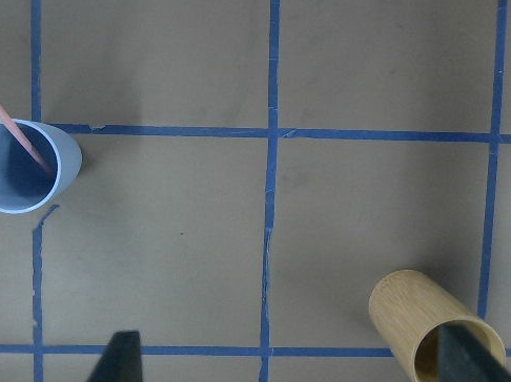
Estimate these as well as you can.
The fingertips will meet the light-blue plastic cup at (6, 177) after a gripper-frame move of 239 mm left, 10 mm up and 297 mm forward.
